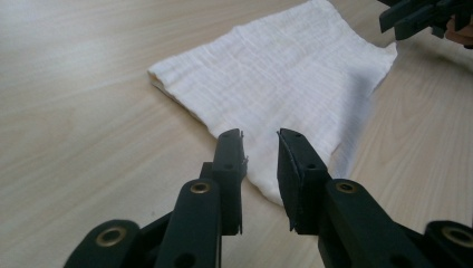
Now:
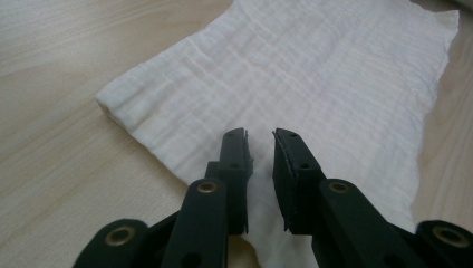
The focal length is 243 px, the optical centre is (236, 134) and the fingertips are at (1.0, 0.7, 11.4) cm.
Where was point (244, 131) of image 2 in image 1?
[240, 132]
